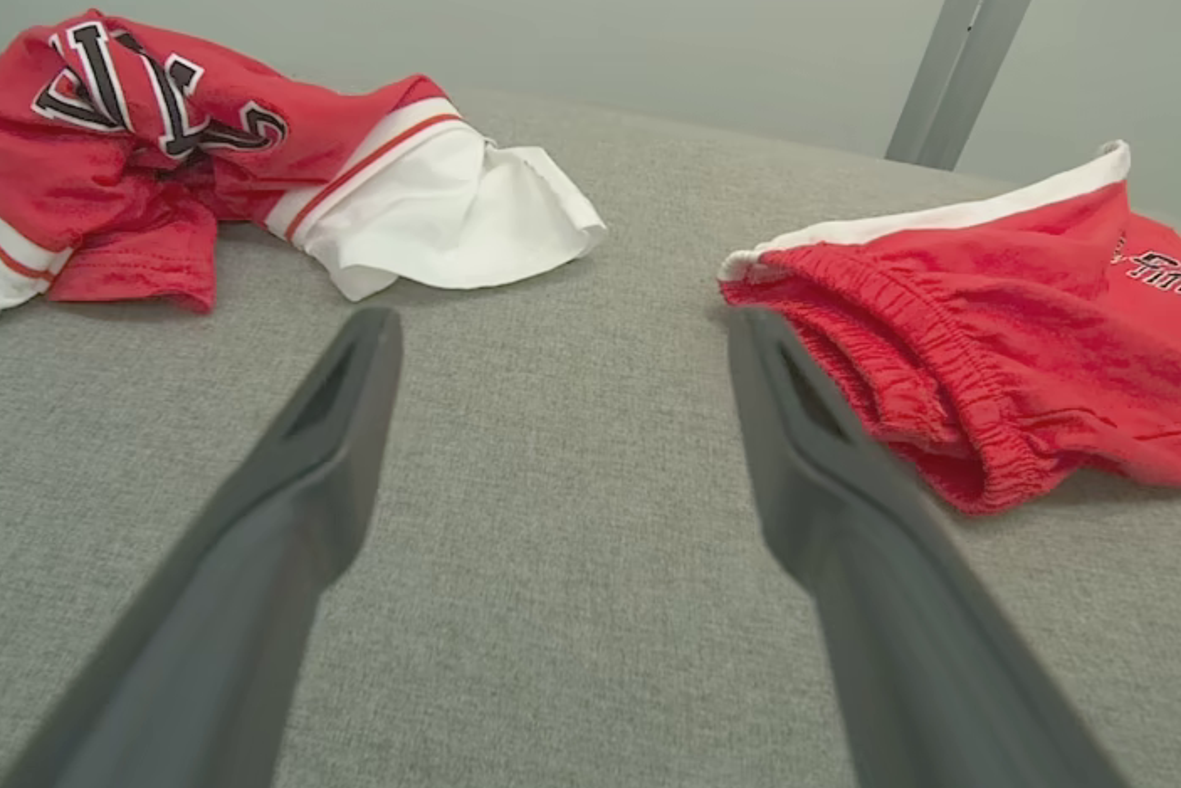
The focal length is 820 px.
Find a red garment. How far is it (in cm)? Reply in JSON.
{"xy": [125, 135], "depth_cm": 29.5}
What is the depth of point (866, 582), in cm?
7.0
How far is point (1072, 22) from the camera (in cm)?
74.9
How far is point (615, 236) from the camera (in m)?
0.373
